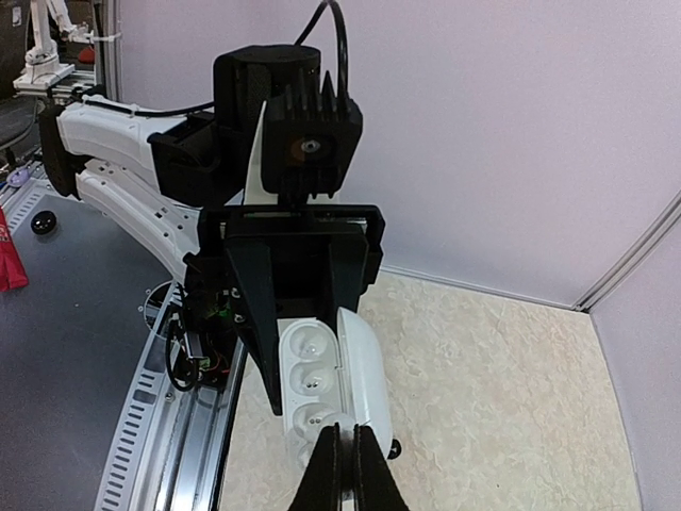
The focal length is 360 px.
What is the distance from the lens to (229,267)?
0.166 m

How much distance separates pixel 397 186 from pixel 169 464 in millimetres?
496

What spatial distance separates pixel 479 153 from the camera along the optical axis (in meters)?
0.502

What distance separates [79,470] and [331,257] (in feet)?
1.313

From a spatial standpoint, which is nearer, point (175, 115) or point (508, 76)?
point (175, 115)

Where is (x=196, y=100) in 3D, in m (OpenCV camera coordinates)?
(-0.210, -0.221, 0.464)

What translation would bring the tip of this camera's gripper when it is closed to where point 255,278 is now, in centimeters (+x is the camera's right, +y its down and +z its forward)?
(-4.0, -4.2, 6.6)

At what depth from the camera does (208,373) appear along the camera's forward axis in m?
0.407

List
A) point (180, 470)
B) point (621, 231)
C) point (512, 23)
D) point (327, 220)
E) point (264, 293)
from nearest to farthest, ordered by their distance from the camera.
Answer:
point (264, 293) < point (327, 220) < point (180, 470) < point (512, 23) < point (621, 231)

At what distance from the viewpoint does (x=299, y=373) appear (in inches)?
5.25

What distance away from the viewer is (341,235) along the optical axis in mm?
178

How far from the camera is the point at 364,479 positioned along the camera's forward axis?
0.212ft

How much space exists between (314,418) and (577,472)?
1.897 feet

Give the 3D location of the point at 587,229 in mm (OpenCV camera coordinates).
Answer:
(469, -47, 584)

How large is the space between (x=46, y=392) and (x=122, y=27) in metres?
0.498

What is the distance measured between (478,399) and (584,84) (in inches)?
19.27

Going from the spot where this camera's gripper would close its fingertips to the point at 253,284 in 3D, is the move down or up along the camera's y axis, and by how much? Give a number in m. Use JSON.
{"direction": "up", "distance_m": 0.039}

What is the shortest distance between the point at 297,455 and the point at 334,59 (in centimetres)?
43.9

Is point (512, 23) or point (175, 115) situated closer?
point (175, 115)

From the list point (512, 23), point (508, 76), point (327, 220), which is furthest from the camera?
point (508, 76)

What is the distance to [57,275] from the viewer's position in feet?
1.434

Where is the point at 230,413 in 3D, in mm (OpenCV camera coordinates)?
(-135, 193, 398)

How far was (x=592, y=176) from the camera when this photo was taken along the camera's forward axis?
50.3 centimetres

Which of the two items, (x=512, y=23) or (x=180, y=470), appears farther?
(x=512, y=23)

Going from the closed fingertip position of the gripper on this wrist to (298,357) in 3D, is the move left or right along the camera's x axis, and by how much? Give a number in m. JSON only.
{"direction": "left", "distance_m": 0.018}

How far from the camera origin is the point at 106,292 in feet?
1.476

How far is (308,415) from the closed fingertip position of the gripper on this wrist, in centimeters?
3.2
